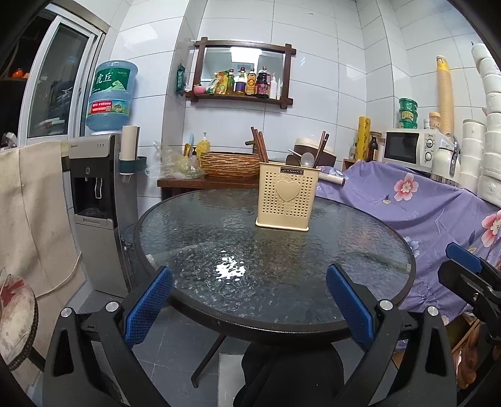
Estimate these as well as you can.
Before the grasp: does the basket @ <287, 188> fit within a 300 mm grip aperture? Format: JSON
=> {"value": true}
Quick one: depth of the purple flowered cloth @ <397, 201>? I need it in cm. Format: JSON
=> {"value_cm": 76.4}
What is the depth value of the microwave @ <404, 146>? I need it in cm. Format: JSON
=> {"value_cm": 83.6}
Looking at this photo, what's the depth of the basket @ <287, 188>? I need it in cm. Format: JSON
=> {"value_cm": 43.4}
